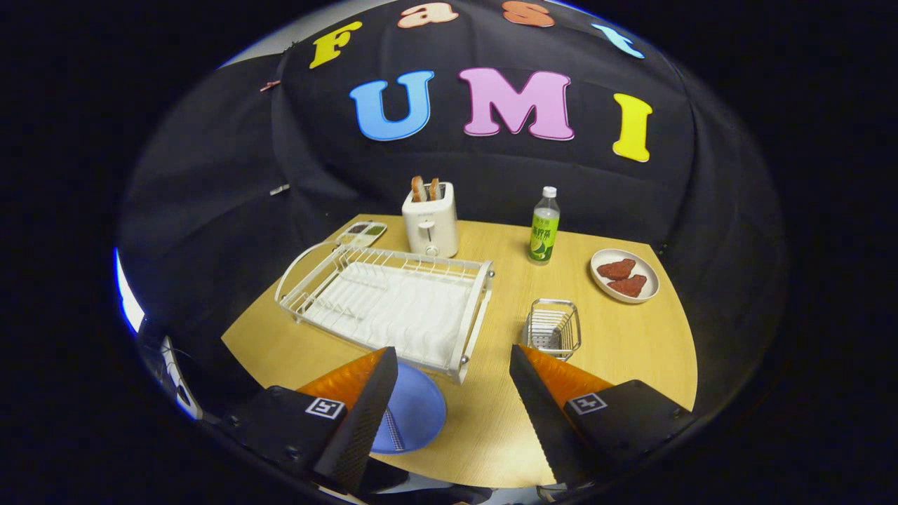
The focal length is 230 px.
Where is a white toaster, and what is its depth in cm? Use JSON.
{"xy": [431, 218], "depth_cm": 49.7}
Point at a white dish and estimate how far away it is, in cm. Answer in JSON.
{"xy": [606, 257], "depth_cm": 52.0}
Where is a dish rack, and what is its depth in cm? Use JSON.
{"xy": [403, 300], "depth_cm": 45.3}
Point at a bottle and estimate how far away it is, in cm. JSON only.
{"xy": [547, 212], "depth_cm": 45.5}
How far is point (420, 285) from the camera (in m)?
0.487
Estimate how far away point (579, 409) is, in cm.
6.0
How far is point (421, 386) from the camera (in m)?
0.283
